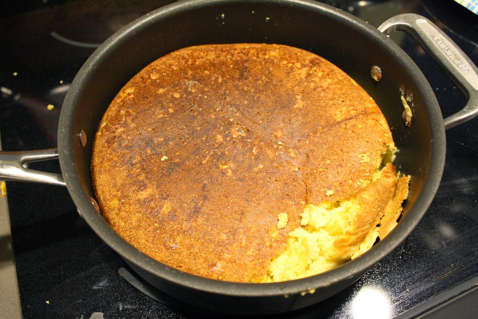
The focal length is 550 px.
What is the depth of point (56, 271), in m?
0.453
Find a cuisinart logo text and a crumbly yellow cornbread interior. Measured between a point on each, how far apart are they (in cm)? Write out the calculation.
Cuisinart logo text: at (451, 54), depth ≈ 42.9 cm
Crumbly yellow cornbread interior: at (327, 233), depth ≈ 39.9 cm
Difference across the image ≈ 16.8 cm
Depth difference = 42.9 - 39.9 = 3.0 cm
Distance = √(difference across the image² + depth difference²) = √(16.8² + 3.0²) = 17.1 cm
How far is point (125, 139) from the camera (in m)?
0.434
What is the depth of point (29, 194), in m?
0.489
